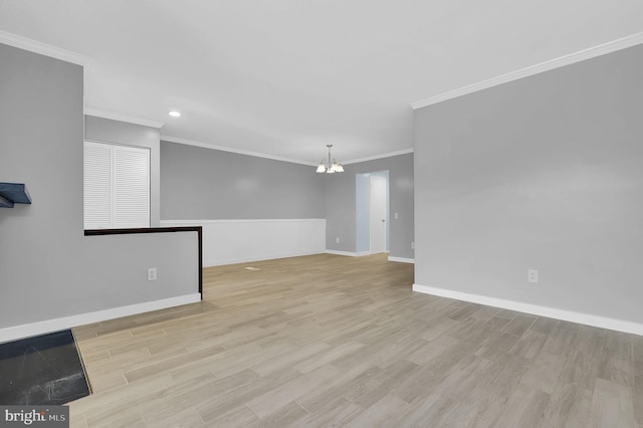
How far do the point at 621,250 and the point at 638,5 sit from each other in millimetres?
1901

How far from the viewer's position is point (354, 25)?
234cm

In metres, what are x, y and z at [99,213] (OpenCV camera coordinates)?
(-3.21, -0.01, 4.27)

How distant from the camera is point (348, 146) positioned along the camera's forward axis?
6.30m

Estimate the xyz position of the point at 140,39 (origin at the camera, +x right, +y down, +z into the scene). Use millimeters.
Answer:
(-1548, -1488, 2516)

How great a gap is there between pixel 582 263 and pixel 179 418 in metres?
3.43

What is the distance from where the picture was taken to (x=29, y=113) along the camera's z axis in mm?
2576

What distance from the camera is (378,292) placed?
12.8 ft

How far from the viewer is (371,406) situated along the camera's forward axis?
5.08 feet

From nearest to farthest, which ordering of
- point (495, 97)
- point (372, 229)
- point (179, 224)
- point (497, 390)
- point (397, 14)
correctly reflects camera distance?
point (497, 390) → point (397, 14) → point (495, 97) → point (179, 224) → point (372, 229)

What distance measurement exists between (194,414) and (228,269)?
4287mm

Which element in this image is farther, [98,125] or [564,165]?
[98,125]

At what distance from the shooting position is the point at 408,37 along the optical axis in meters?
2.49

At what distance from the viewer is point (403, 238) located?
670cm

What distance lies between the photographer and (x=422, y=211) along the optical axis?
3.87 metres

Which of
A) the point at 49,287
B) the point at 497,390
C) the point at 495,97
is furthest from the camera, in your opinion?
the point at 495,97

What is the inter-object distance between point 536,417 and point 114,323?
335cm

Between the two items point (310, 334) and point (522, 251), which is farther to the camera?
point (522, 251)

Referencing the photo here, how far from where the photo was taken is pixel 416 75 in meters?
3.16

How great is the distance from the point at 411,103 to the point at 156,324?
3905 mm

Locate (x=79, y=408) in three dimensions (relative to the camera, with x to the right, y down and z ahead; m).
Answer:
(-1.26, 1.02, 1.54)

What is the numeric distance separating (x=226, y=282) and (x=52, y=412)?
2981 mm

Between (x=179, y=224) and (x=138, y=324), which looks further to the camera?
(x=179, y=224)
